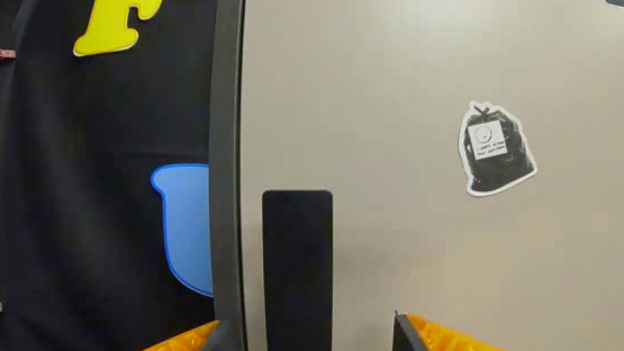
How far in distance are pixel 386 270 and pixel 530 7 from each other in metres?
0.183

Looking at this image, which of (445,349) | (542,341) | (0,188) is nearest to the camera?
(445,349)

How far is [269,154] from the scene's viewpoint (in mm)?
168

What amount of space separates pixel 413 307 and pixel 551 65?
16.0 cm

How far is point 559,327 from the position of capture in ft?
0.475

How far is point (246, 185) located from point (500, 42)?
0.513 feet

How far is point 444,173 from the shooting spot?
0.523 ft

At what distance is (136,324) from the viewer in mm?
590

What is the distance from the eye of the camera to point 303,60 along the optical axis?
17.1 cm

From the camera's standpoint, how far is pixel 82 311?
1.934 feet

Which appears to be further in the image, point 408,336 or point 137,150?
point 137,150

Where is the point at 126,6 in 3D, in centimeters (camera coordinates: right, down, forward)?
(-42.6, -43.6, 66.1)

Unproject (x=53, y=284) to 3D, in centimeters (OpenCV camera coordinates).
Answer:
(-54.8, 27.2, 59.1)

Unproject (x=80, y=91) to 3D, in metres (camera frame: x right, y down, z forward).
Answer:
(-0.496, -0.197, 0.636)

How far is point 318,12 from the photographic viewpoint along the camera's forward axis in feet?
0.565

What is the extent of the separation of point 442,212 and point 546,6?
153 mm

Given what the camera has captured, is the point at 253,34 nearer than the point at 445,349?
No

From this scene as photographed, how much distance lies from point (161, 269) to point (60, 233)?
249 millimetres

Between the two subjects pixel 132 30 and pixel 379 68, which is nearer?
pixel 379 68

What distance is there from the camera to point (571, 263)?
147mm

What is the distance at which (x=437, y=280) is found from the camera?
0.156 meters

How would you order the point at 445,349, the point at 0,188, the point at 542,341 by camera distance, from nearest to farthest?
1. the point at 445,349
2. the point at 542,341
3. the point at 0,188

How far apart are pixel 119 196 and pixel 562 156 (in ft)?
2.215
